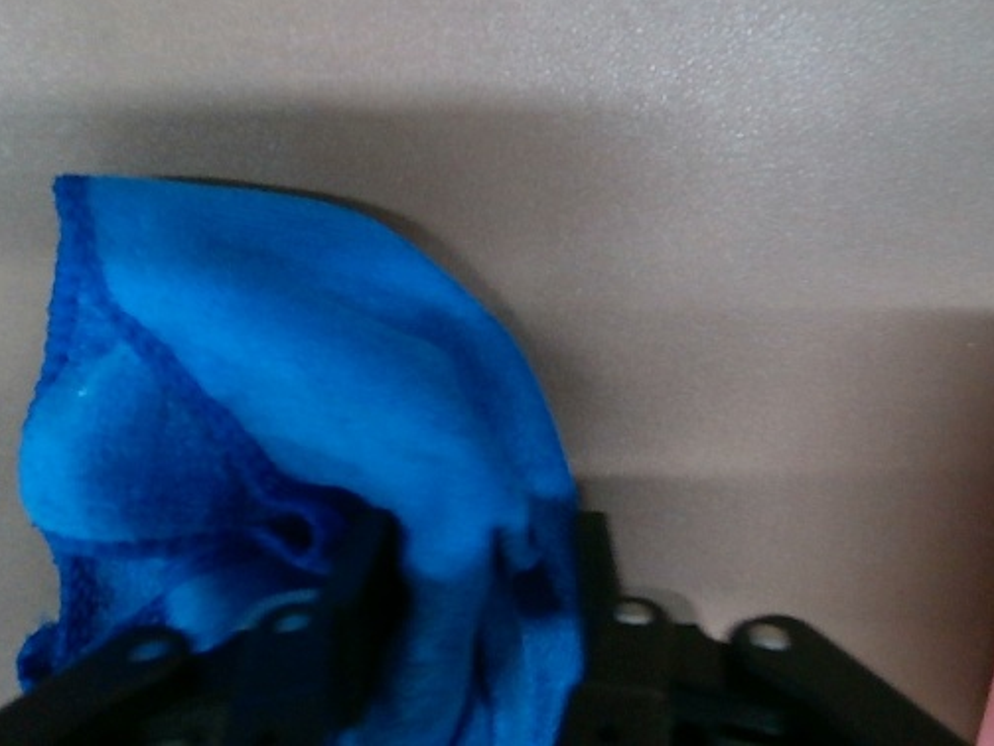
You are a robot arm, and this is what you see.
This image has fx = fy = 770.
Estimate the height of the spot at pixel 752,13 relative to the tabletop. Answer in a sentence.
It's 0.0 cm up.
